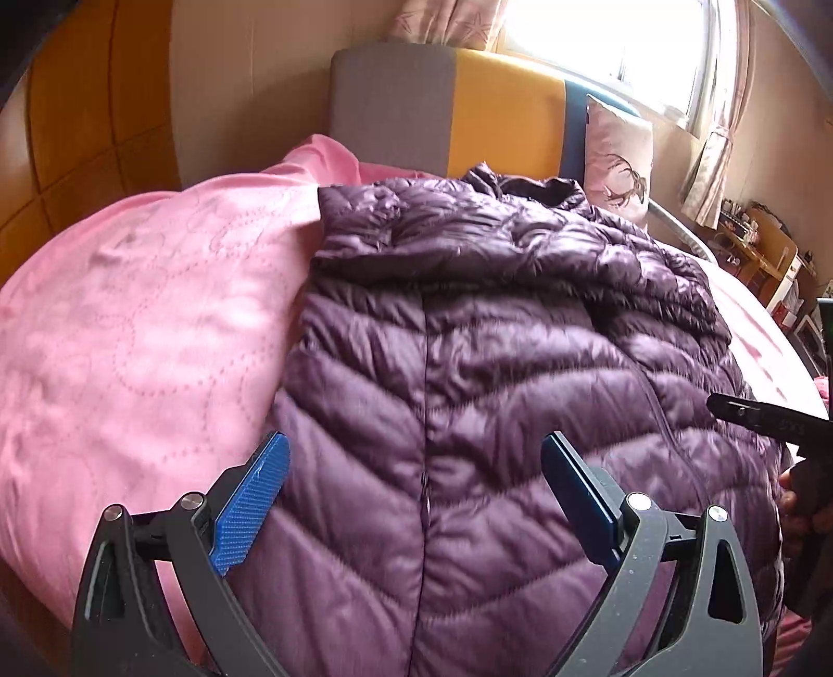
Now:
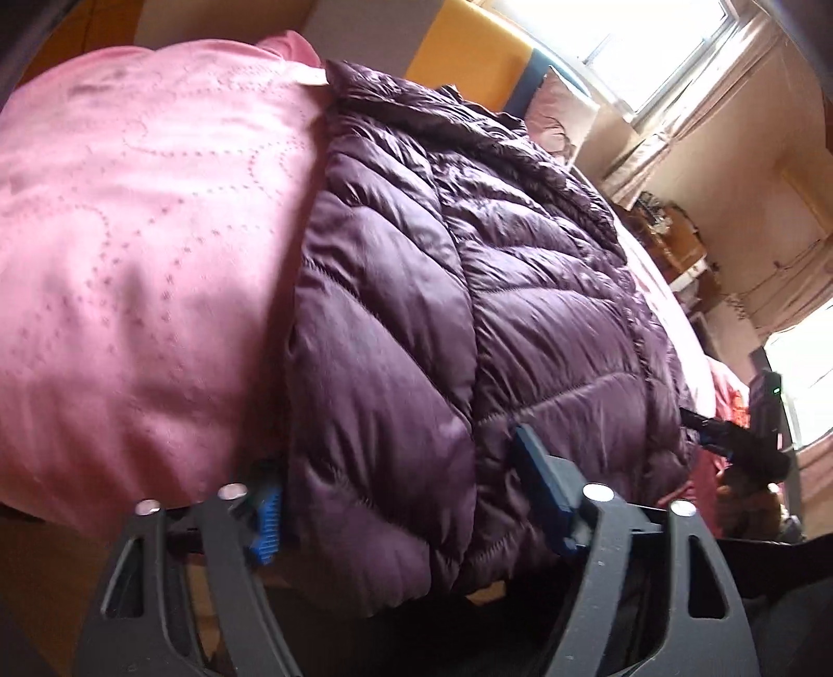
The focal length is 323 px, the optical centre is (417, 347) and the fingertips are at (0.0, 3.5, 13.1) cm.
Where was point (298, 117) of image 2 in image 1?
[279, 293]
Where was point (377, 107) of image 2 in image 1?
[354, 264]
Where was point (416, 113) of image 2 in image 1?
[405, 258]
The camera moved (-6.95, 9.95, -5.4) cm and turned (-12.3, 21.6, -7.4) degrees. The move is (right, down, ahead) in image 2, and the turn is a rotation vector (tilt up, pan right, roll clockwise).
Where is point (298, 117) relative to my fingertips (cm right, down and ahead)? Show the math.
Match in image 1: (279, 293)
Lens distortion: too large to triangulate
Depth ≈ 21.1 cm
Right of the camera ≈ -10.3 cm
Down from the camera ≈ -19.7 cm
Offset = (right, down, depth) - fingertips = (-10.3, -19.7, 21.1) - (0.0, 3.5, 13.1) = (-10.3, -23.2, 8.0) cm
Between the fingers? no
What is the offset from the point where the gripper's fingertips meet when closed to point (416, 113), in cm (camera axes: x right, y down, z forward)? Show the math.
Match in image 1: (405, 258)
Lens distortion: noticeable, but triangulation still works here
Without the rotation = (405, 258) rotated by (12.3, -21.6, 7.4) degrees = (287, 155)
Parallax in x = 287 - 416 = -129 px
Pixels from centre = 287 - 417 = -130 px
Depth = (focal length · move right - pixels from centre · move ahead) / parallax = (323 · (-6.95) - (-130) · (-5.4)) / (-129) = (-2244.85 - 702) / (-129) = -2946.85 / (-129) = 22.8 cm
Right of the camera ≈ -0.1 cm
Down from the camera ≈ -20.5 cm
Offset = (right, down, depth) - fingertips = (-0.1, -20.5, 22.8) - (0.0, 3.5, 13.1) = (-0.1, -24.0, 9.7) cm
Between the fingers? no
